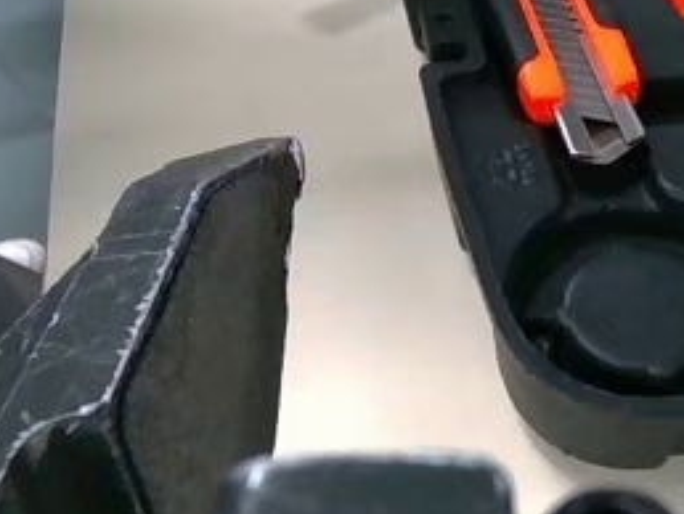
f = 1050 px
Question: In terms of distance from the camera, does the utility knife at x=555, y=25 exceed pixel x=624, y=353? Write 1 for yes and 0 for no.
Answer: 1

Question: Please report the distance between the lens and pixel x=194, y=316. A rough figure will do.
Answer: Approx. 7cm

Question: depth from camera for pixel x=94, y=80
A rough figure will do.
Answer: Approx. 31cm

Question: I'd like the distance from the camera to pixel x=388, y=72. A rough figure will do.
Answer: Approx. 30cm

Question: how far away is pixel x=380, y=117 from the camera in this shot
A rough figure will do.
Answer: Approx. 29cm

